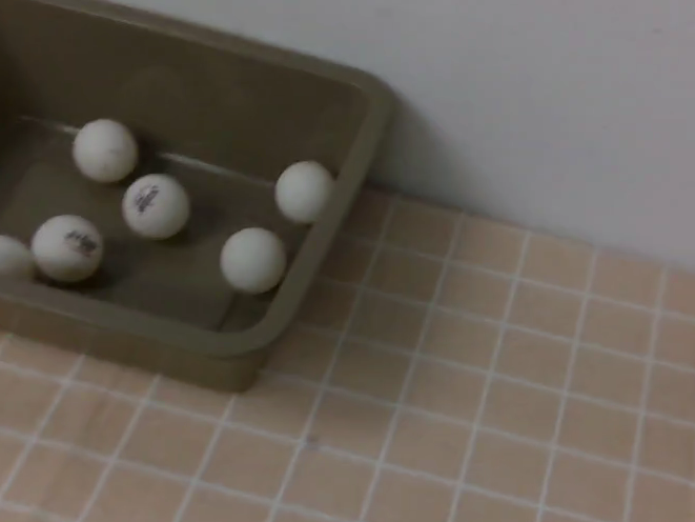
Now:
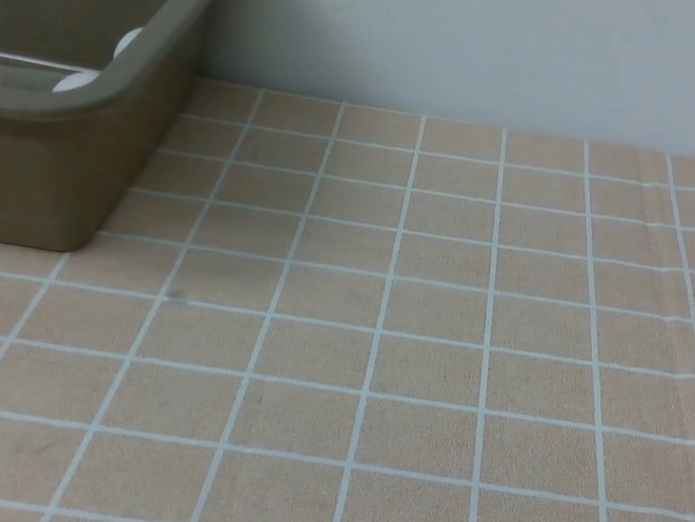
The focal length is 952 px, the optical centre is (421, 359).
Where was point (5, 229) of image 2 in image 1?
[188, 380]
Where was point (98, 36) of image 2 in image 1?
[266, 156]
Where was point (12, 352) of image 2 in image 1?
[196, 494]
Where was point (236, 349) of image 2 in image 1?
[352, 499]
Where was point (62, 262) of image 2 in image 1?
[232, 403]
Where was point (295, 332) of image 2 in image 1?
[397, 483]
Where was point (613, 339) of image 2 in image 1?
[644, 503]
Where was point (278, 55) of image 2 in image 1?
[404, 170]
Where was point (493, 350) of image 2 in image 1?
[546, 511]
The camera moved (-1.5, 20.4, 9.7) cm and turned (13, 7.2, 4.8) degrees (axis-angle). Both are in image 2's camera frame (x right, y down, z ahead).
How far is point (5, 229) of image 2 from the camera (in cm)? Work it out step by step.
In image 1: (188, 380)
Lens distortion: small
With the camera's turn undone = (188, 380) rotated by (-13, -7.2, -4.8) degrees = (58, 633)
Shift in y = 633 - 229 = 404 px
Pixels from centre = 633 - 359 = 274 px
Depth = (focal length * move down - pixels from centre * move ahead) / shift = (952 * 20.4 - 274 * 9.7) / 404 = (19420.8 - 2657.8) / 404 = 16763 / 404 = 41.5 cm
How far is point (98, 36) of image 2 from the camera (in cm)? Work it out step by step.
In image 1: (266, 156)
Lens distortion: small
With the camera's turn undone = (266, 156) rotated by (-13, -7.2, -4.8) degrees = (137, 391)
Shift in y = 391 - 36 = 355 px
Pixels from centre = 391 - 359 = 32 px
Depth = (focal length * move down - pixels from centre * move ahead) / shift = (952 * 20.4 - 32 * 9.7) / 355 = (19420.8 - 310.4) / 355 = 19110.4 / 355 = 53.8 cm
